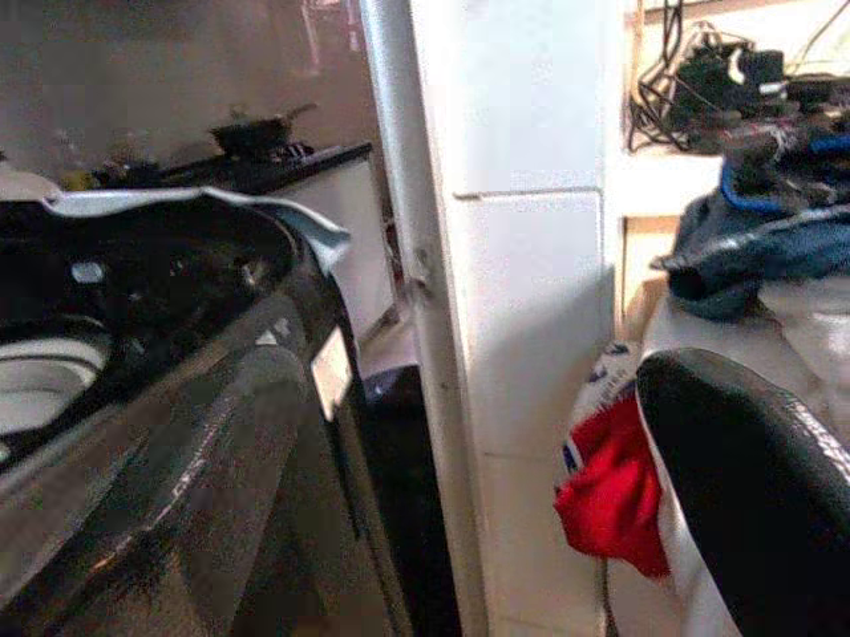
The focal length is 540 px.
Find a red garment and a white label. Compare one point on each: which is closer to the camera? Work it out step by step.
Red garment: at (606, 504), depth ~ 30.8 cm
White label: at (332, 368), depth ~ 40.5 cm
Compare the depths: 30.8 < 40.5
Closer to the camera: red garment
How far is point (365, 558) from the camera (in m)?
0.477
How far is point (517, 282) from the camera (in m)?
0.465
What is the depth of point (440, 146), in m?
0.421
